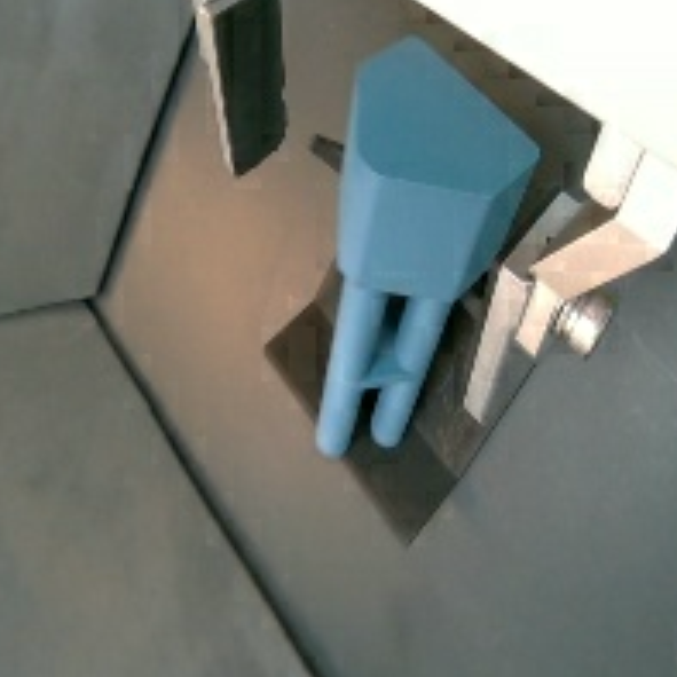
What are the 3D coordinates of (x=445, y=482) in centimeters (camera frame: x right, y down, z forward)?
(5.8, 6.0, 29.4)

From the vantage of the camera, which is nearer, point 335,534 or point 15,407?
point 335,534

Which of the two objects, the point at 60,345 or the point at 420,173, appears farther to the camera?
the point at 60,345

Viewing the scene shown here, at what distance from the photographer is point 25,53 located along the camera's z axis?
37.2 cm

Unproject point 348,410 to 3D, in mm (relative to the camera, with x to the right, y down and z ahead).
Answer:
(5, 26, 260)

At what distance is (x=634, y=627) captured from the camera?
10.23 inches

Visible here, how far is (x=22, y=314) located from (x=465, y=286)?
406mm

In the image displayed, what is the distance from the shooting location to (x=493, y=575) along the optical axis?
0.295 meters

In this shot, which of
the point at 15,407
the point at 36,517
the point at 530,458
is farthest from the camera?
the point at 15,407

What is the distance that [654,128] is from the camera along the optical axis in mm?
61

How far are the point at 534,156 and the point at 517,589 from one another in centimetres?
18.4

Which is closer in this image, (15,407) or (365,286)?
(365,286)

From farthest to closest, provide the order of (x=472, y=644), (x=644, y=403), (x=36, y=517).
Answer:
(x=36, y=517)
(x=472, y=644)
(x=644, y=403)

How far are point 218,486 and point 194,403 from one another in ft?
0.165

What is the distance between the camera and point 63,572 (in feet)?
1.223

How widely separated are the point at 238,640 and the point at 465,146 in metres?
0.290

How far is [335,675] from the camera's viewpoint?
35.4cm

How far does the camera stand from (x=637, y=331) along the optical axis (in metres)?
0.252

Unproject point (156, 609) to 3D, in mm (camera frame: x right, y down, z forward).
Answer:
(-126, 141, 364)

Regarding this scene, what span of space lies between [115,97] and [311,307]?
0.194 meters

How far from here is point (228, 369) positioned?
0.386m

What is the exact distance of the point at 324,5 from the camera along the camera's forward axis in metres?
0.328

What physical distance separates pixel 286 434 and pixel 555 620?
18.1 cm
